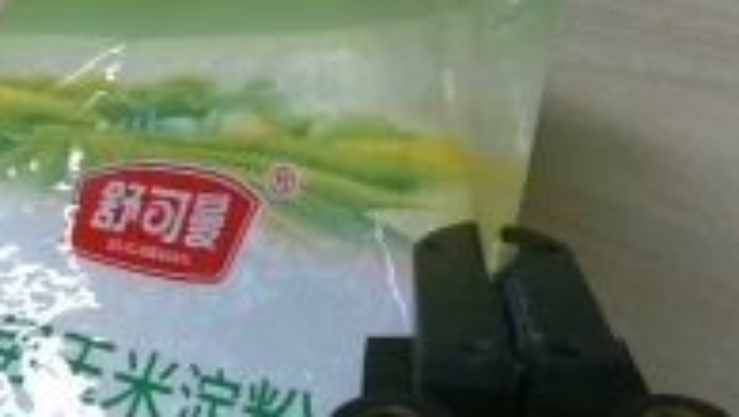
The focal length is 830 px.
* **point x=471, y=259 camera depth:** 10.2 centimeters
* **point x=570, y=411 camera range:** 7.6 centimeters
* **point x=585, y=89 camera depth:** 14.1 centimeters
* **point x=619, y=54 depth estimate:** 14.0 centimeters
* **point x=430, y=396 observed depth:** 7.8 centimeters
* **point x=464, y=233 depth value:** 11.5 centimeters
